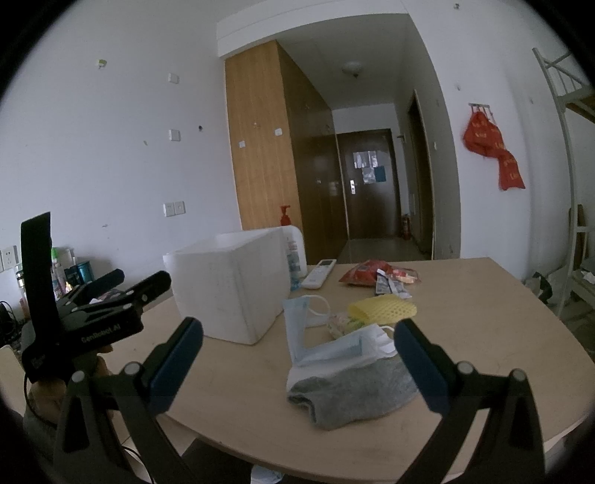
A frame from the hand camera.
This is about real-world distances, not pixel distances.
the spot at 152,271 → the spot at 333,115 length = 392.9 centimeters.
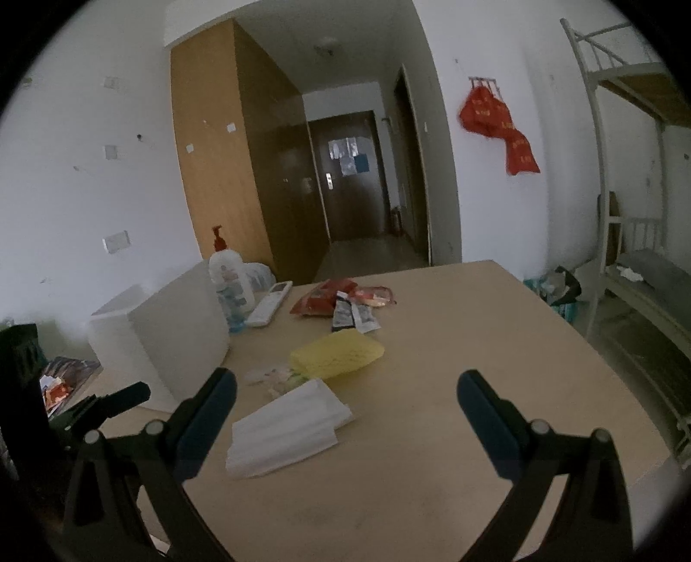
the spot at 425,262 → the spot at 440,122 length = 155.1 centimeters.
